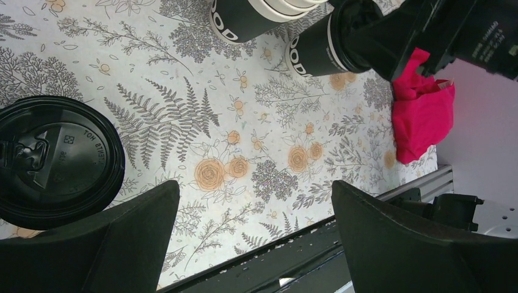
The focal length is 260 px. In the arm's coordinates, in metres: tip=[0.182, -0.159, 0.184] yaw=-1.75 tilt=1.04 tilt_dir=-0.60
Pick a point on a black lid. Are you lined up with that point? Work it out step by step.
Black lid: pixel (62, 152)
Going straight down, the gripper lands at: (168, 170)
Error right in the picture ~ -0.095 m
Error up in the picture ~ 0.018 m
Picture right, in the arm's axes = (cos(yaw), sin(yaw)) = (cos(-1.75), sin(-1.75)) = (-0.178, -0.984)
Picture up, in the arm's axes = (-sin(yaw), cos(yaw)) = (0.984, -0.178)
Move = error right * picture right + error up * picture up = -0.095 * (-0.178, -0.984) + 0.018 * (0.984, -0.178) = (0.035, 0.090) m
Target = tip + move = (0.182, -0.159) + (0.035, 0.090) = (0.217, -0.069) m
Distance to move = sqrt(0.035**2 + 0.090**2) = 0.097 m
Lined up (within 0.02 m)? 0.097 >= 0.02, so no
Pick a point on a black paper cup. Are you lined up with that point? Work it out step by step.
Black paper cup: pixel (243, 18)
Going straight down, the gripper lands at: (168, 170)
Error right in the picture ~ 0.057 m
Error up in the picture ~ 0.162 m
Picture right, in the arm's axes = (cos(yaw), sin(yaw)) = (cos(-1.75), sin(-1.75)) = (-0.178, -0.984)
Picture up, in the arm's axes = (-sin(yaw), cos(yaw)) = (0.984, -0.178)
Move = error right * picture right + error up * picture up = 0.057 * (-0.178, -0.984) + 0.162 * (0.984, -0.178) = (0.149, -0.085) m
Target = tip + move = (0.182, -0.159) + (0.149, -0.085) = (0.331, -0.244) m
Distance to move = sqrt(0.149**2 + (-0.085)**2) = 0.172 m
Lined up (within 0.02 m)? 0.172 >= 0.02, so no
